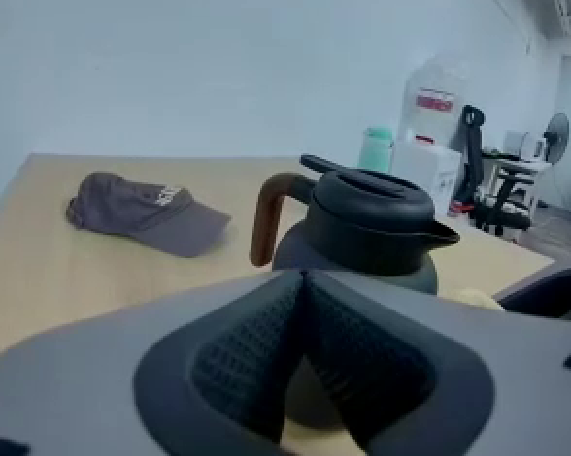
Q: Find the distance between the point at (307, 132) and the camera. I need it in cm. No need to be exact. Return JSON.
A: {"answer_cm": 116}
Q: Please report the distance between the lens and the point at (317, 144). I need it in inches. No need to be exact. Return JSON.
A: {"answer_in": 48}
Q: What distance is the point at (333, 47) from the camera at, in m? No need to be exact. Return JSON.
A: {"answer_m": 1.03}
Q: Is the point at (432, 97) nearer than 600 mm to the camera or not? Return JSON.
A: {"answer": false}
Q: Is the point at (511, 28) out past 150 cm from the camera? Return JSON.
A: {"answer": true}
